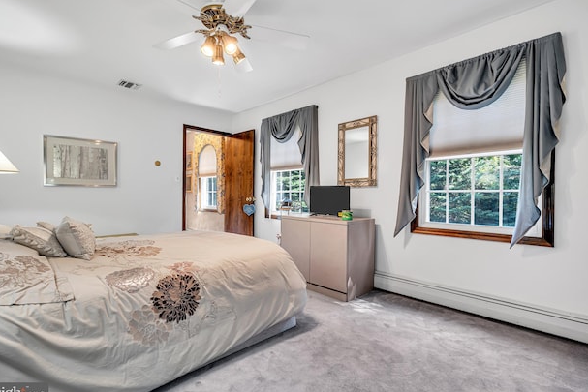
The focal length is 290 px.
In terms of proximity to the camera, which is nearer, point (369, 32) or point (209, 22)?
point (209, 22)

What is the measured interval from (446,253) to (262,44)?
9.45 feet

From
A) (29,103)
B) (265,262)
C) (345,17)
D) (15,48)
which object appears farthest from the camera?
(29,103)

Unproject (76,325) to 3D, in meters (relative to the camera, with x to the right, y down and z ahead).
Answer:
(-1.00, 0.59, 1.31)

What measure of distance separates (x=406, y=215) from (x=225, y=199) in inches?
150

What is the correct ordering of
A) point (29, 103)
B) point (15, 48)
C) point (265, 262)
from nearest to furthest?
point (265, 262) < point (15, 48) < point (29, 103)

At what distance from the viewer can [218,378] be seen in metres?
1.75

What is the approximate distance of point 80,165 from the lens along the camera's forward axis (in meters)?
4.00

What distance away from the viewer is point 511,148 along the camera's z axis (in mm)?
2592

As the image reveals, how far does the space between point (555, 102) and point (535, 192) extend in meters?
0.72

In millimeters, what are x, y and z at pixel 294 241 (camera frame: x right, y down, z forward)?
(11, 592, 3764)

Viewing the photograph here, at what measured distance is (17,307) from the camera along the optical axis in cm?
122

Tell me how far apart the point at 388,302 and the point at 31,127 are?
480 cm

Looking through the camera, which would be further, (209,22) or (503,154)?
(503,154)

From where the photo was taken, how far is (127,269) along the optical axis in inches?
66.8

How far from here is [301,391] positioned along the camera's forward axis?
1.66 m

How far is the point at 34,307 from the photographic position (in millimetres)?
1248

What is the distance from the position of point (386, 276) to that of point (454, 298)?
756 mm

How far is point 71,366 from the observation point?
1298 millimetres

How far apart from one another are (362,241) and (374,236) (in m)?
0.27

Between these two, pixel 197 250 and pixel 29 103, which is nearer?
pixel 197 250

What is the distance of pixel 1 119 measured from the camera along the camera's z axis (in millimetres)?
3445

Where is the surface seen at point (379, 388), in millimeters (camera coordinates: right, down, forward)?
(500, 1133, 1703)
